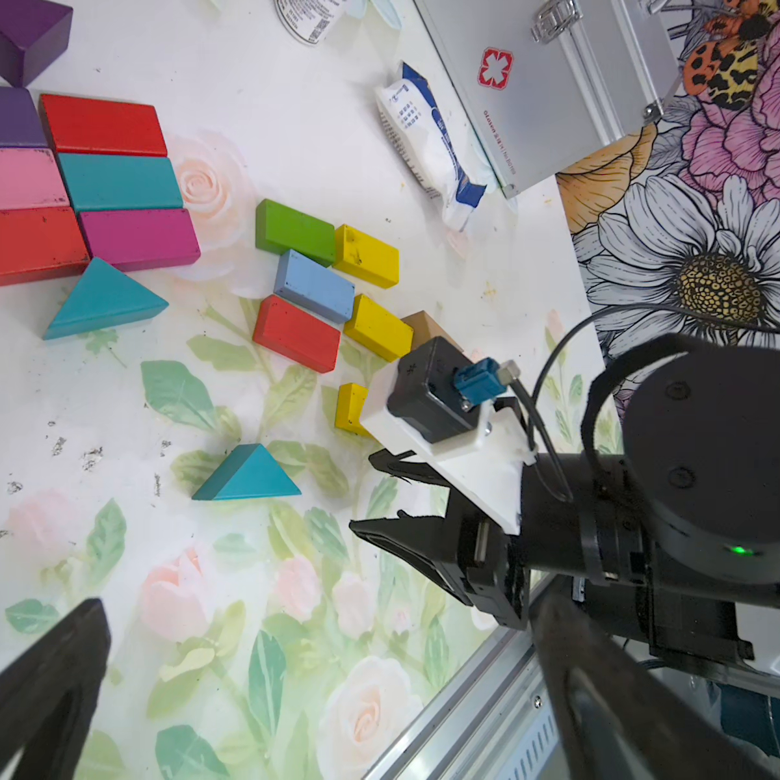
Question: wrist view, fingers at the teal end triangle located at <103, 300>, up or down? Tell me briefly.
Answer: In the picture, up.

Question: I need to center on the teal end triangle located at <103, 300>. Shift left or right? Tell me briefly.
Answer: Confirmed: left.

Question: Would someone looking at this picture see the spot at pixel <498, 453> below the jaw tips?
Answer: No.

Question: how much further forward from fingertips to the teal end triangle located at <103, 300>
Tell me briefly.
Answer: 14.5 centimetres more.

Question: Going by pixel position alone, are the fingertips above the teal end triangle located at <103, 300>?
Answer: No.

